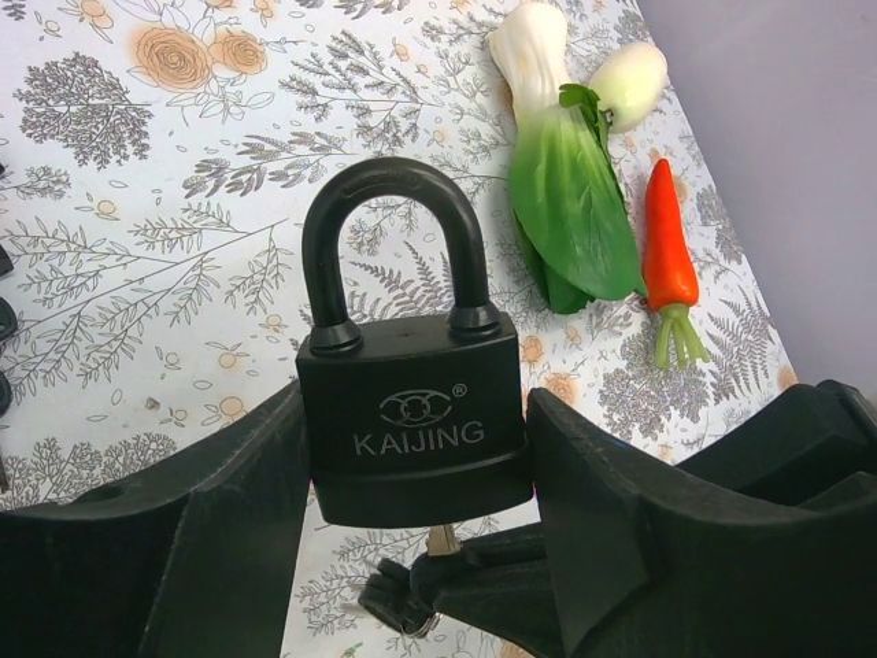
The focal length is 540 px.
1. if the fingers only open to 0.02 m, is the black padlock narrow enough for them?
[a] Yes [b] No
b
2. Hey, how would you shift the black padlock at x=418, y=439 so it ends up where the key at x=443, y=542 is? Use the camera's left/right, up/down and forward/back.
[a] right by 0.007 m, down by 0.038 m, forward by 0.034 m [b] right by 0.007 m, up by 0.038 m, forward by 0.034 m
a
